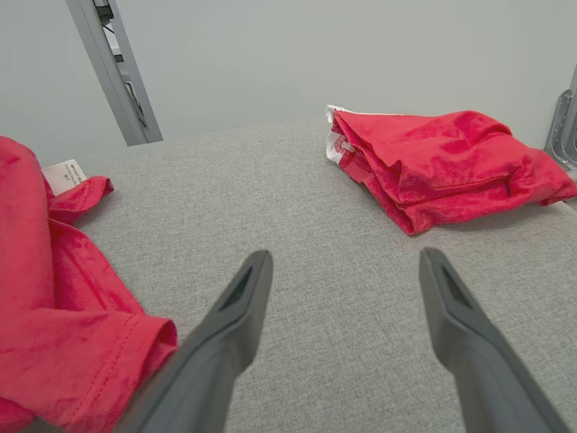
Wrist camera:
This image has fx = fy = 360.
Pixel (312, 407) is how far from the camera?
Looks like 18.1 cm.
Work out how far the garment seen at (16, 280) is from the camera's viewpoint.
It's about 22.2 cm away.
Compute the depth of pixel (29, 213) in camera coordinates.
Somewhere near 26.2 cm.
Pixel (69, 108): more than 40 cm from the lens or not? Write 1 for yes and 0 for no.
1
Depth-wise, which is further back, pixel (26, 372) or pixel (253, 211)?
Farther: pixel (253, 211)
